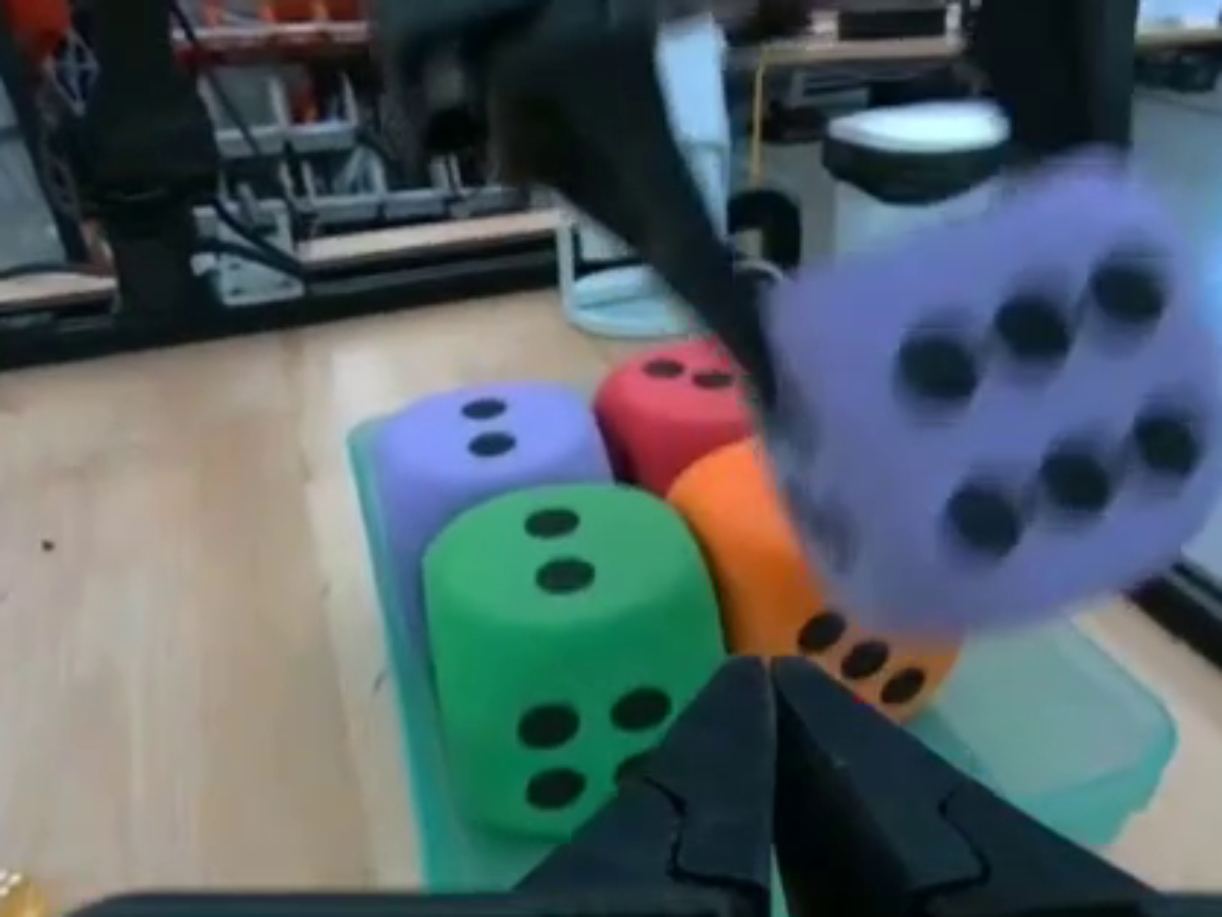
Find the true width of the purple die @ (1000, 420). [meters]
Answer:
0.086 m
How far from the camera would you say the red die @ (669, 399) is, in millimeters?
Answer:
349 mm
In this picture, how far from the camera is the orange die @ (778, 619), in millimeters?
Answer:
274 mm
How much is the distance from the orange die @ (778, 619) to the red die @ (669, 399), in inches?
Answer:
4.3 in
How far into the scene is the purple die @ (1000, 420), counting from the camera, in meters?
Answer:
0.176 m
